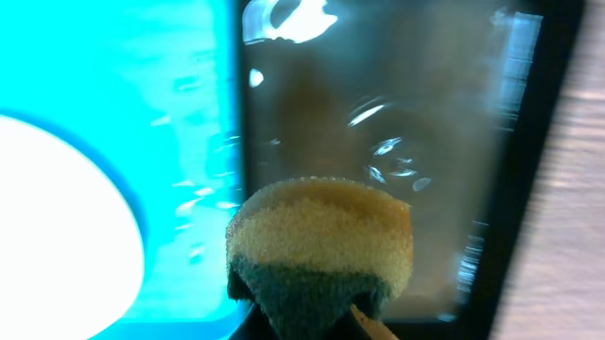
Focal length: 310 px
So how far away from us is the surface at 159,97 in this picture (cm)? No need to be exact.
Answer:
20
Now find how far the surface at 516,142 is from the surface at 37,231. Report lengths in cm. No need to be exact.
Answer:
36
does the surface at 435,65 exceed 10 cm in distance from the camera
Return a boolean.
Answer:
True
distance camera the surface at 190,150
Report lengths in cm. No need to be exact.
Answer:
21
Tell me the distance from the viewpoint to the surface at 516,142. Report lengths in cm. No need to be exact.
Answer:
22
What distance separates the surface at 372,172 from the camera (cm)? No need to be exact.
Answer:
22
